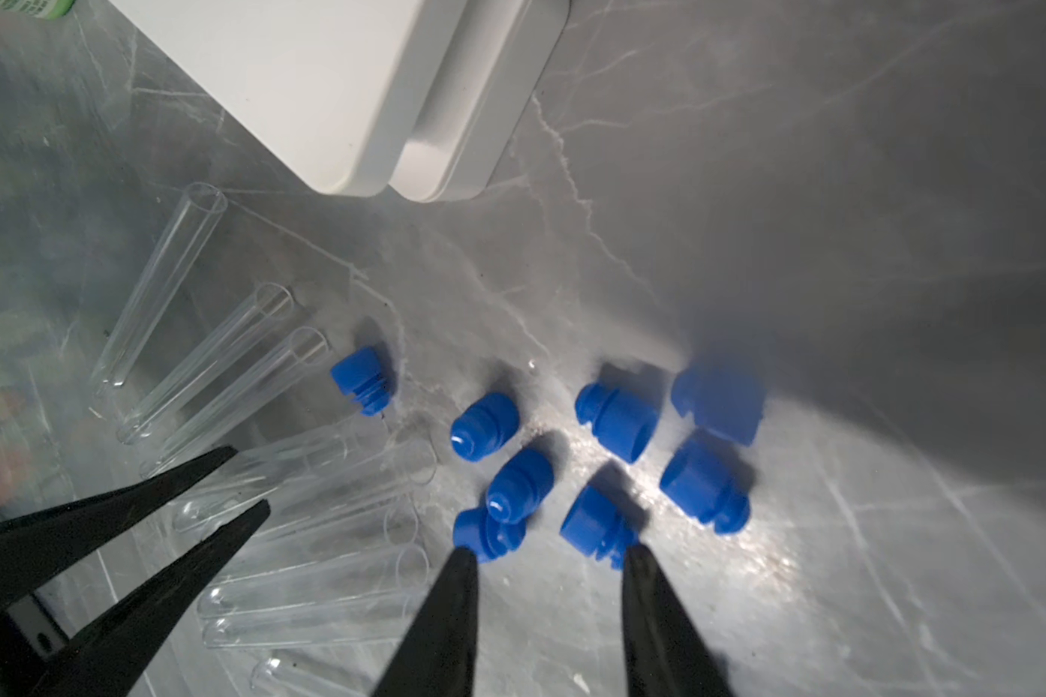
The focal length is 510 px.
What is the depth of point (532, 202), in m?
0.147
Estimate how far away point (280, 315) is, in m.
0.205
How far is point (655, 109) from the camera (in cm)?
12.9
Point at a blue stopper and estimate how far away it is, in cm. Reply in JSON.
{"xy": [519, 488], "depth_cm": 14.6}
